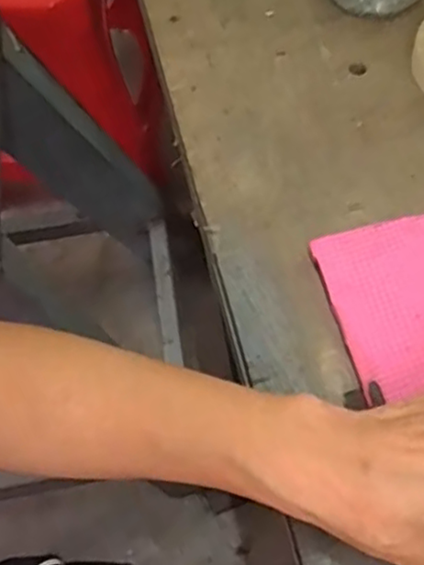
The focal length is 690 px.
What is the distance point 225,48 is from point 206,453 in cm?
31.7

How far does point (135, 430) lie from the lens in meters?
0.324

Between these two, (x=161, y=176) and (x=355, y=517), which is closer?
(x=355, y=517)

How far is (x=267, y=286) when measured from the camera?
16.65 inches

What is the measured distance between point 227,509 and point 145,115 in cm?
64.8

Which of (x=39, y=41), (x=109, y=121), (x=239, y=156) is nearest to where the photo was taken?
(x=239, y=156)

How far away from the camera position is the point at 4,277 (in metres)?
0.559

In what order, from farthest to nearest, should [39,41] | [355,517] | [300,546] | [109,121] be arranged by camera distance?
[109,121] → [39,41] → [300,546] → [355,517]

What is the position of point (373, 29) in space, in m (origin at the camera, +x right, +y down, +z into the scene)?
(0.122, -0.190, 0.498)

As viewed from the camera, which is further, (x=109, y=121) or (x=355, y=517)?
(x=109, y=121)

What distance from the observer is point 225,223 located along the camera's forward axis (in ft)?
1.450

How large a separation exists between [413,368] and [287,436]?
0.112 meters

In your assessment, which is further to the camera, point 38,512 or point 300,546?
point 38,512

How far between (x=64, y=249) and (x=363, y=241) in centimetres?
93.1

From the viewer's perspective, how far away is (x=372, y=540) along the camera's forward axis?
0.959ft

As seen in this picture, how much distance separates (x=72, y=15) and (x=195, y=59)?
504 mm

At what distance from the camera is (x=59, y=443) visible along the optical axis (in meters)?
0.330

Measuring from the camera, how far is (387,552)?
11.51 inches

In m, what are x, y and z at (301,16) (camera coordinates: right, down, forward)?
(0.068, -0.203, 0.510)

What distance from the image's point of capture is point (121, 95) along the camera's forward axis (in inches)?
44.29

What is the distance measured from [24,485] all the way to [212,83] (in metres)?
0.657

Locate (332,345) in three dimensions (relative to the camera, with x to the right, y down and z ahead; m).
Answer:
(0.070, 0.036, 0.399)

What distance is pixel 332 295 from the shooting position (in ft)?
1.320
